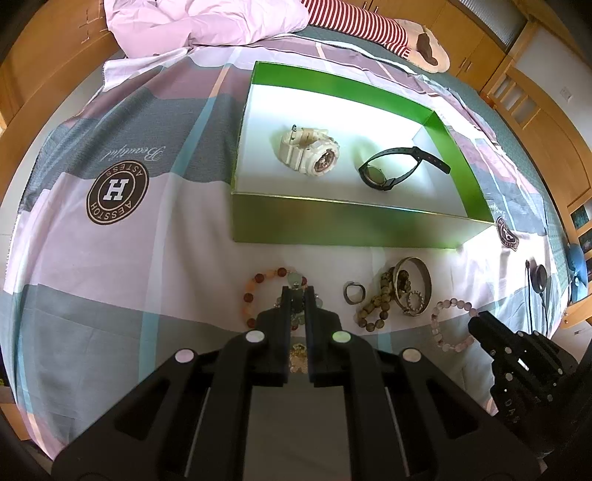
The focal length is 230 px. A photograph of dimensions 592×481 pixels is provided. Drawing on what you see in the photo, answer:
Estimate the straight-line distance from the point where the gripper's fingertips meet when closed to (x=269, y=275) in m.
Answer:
0.058

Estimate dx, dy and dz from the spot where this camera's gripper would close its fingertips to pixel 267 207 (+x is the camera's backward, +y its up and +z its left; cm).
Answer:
(-1.1, 5.3, 1.7)

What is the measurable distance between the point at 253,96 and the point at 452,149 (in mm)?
279

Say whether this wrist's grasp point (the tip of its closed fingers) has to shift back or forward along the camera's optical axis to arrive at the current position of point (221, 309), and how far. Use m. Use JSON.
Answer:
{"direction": "forward", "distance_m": 0.034}

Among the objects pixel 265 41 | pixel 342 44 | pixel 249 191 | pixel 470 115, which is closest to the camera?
pixel 249 191

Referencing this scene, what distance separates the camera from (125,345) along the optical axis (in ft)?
0.424

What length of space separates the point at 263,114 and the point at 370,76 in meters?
0.355

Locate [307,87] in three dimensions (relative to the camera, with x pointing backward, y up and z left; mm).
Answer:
(-247, 190, -15)

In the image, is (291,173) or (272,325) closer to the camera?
(272,325)

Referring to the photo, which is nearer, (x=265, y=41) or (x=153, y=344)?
(x=153, y=344)

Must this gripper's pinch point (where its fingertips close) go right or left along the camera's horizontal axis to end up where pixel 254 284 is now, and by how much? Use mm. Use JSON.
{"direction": "left", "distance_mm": 33}

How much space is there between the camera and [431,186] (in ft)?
0.939

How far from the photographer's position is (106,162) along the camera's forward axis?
191mm

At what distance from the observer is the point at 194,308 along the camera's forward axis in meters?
0.159

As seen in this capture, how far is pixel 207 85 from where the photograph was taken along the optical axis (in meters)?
0.280

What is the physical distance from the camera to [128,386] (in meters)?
0.114

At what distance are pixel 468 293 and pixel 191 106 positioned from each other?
0.444 m

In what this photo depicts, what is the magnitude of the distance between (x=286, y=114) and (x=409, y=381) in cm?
31.1

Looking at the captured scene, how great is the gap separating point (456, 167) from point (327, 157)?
0.186 metres

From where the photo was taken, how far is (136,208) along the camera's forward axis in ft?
0.589

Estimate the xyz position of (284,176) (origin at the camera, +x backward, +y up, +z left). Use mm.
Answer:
(-231, 62, 11)

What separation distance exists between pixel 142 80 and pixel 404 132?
0.422 meters

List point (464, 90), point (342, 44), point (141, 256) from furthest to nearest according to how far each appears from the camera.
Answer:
point (464, 90) > point (342, 44) > point (141, 256)

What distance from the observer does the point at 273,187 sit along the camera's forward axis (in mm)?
222

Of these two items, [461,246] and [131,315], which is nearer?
[131,315]

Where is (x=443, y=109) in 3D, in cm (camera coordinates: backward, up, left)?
(-45.8, 34.9, -40.7)

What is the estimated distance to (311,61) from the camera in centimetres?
39.9
